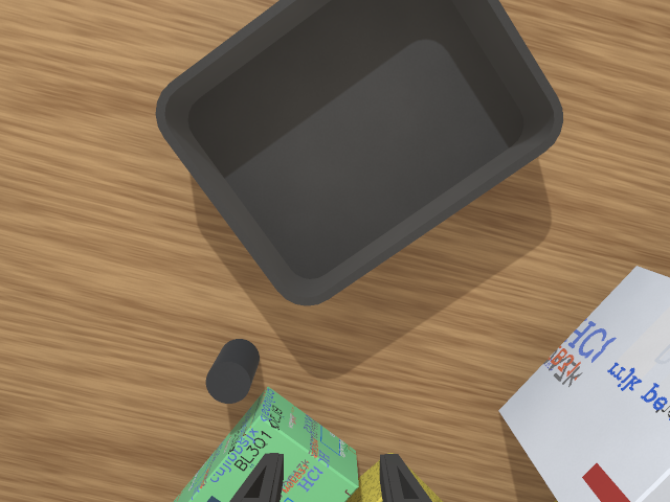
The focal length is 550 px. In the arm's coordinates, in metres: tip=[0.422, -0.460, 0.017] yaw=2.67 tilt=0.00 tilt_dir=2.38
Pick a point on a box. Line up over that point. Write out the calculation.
Box: pixel (285, 432)
Going straight down, the gripper lands at: (331, 378)
Offset right in the image ≈ -0.019 m
Offset up in the image ≈ -0.012 m
Image right, in the arm's axes = (cos(yaw), sin(yaw)) = (cos(2.67), sin(2.67)) = (-0.891, 0.454)
Image up, in the arm's axes = (-sin(yaw), cos(yaw)) = (-0.454, -0.891)
Move = offset right × image right + offset up × image up = -0.019 × (-0.891, 0.454) + (-0.012) × (-0.454, -0.891) = (0.022, 0.002) m
Target = tip + move = (0.422, -0.460) + (0.022, 0.002) = (0.444, -0.458) m
Length of the move = √(0.022² + 0.002²) = 0.022 m
Lined up already (within 0.02 m)? 0.022 ≥ 0.02, so no
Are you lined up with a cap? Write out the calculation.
Cap: pixel (232, 371)
Going straight down, the gripper lands at: (331, 378)
Offset right in the image ≈ -0.039 m
Offset up in the image ≈ 0.014 m
Image right, in the arm's axes = (cos(yaw), sin(yaw)) = (cos(2.67), sin(2.67)) = (-0.891, 0.454)
Image up, in the arm's axes = (-sin(yaw), cos(yaw)) = (-0.454, -0.891)
Move = offset right × image right + offset up × image up = -0.039 × (-0.891, 0.454) + 0.014 × (-0.454, -0.891) = (0.028, -0.030) m
Target = tip + move = (0.422, -0.460) + (0.028, -0.030) = (0.450, -0.490) m
Length of the move = √(0.028² + (-0.030)²) = 0.041 m
Lined up (within 0.02 m)? 0.041 ≥ 0.02, so no
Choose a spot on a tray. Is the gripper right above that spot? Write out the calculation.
Tray: pixel (356, 129)
Going straight down, the gripper lands at: (331, 378)
Offset right in the image ≈ 0.009 m
Offset up in the image ≈ 0.110 m
Image right, in the arm's axes = (cos(yaw), sin(yaw)) = (cos(2.67), sin(2.67)) = (-0.891, 0.454)
Image up, in the arm's axes = (-sin(yaw), cos(yaw)) = (-0.454, -0.891)
Move = offset right × image right + offset up × image up = 0.009 × (-0.891, 0.454) + 0.110 × (-0.454, -0.891) = (-0.058, -0.094) m
Target = tip + move = (0.422, -0.460) + (-0.058, -0.094) = (0.364, -0.554) m
Length of the move = √((-0.058)² + (-0.094)²) = 0.110 m
Lined up (within 0.02 m)? 0.110 ≥ 0.02, so no
